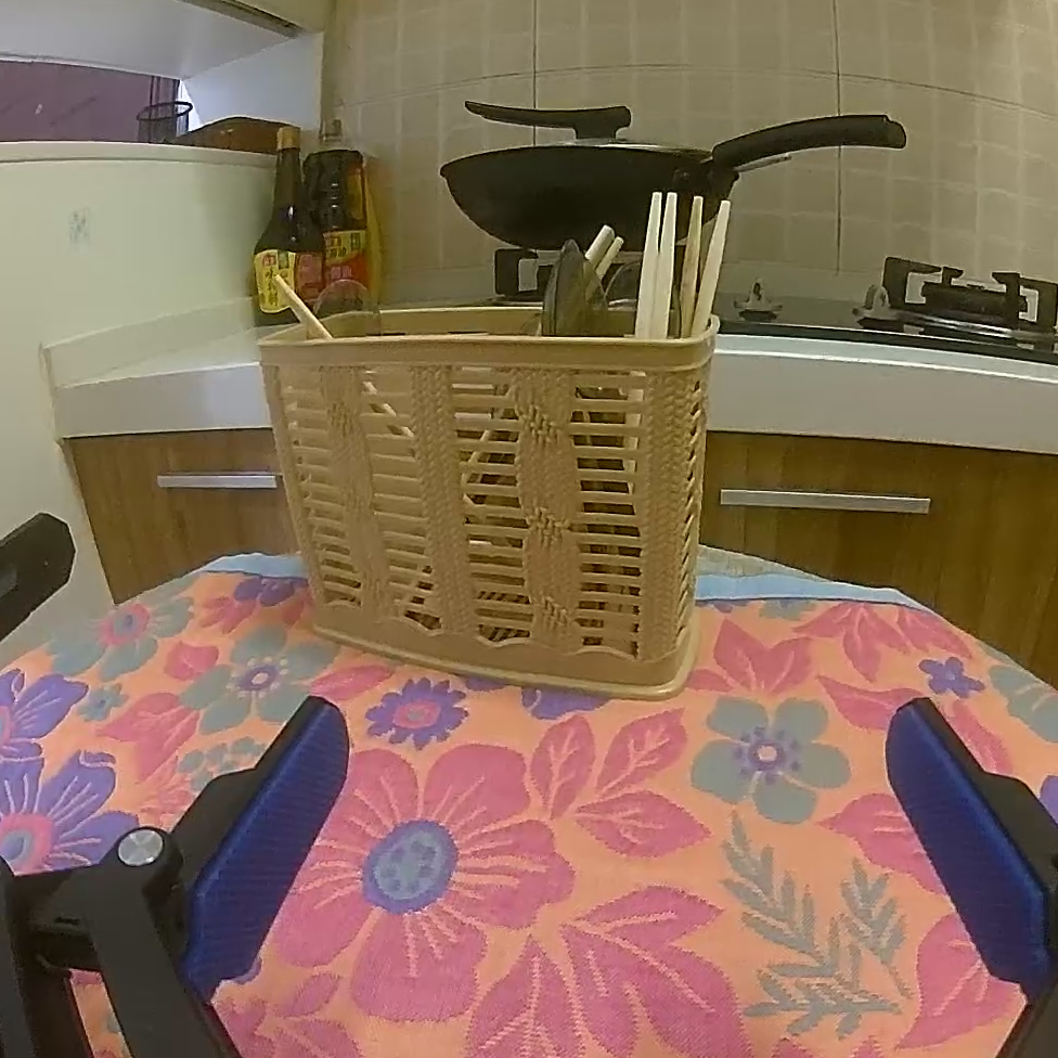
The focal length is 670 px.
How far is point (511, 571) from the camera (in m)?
0.25
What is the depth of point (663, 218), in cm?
24.5
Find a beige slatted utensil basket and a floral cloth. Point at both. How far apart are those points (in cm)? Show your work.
Beige slatted utensil basket: pixel (495, 490), depth ≈ 24.0 cm
Floral cloth: pixel (592, 964), depth ≈ 15.7 cm
Offset in the image plane ≈ 14.1 cm
Depth offset = 24.0 - 15.7 = 8.3 cm
Distance = √(offset in the image plane² + depth offset²) = √(14.1² + 8.3²) = 16.4 cm
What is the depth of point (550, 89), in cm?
83.6
